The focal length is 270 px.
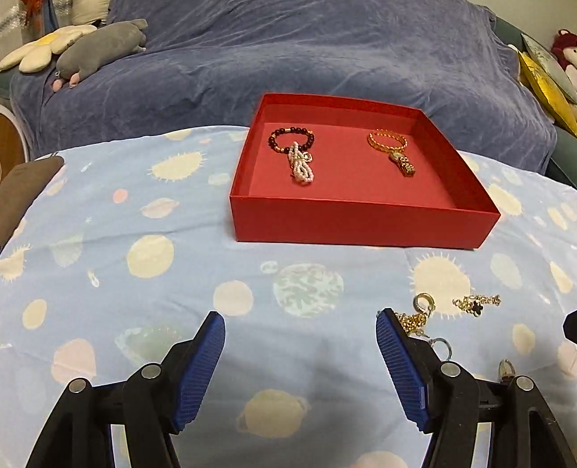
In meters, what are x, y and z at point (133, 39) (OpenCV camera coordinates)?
(-0.660, -0.821, 0.803)

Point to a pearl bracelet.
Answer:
[300, 168]

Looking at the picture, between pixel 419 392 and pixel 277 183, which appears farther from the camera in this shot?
pixel 277 183

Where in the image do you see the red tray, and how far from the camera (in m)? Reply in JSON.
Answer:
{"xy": [362, 223], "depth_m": 0.213}

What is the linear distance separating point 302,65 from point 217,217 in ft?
2.119

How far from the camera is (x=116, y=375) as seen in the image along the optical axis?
0.144m

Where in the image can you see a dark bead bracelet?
[291, 140]

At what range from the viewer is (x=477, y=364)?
0.518ft

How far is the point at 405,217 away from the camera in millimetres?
206

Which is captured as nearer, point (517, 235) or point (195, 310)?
point (195, 310)

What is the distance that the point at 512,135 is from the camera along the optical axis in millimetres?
720

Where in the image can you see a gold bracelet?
(387, 141)

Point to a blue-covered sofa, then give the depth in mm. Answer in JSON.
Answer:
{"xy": [300, 37], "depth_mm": 870}

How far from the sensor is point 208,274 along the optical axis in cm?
20.7

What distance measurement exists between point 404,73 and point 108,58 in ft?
3.531

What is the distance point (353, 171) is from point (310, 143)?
0.071 meters

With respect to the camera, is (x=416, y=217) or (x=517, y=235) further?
(x=517, y=235)

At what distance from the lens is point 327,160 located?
12.73 inches

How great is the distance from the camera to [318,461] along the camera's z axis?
0.119 meters

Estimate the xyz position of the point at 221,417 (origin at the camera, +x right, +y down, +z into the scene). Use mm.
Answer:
(-42, 110, 136)

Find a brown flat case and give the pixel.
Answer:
(6, 206)

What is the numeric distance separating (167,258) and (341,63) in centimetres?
76.3

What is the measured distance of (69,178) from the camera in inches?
11.40
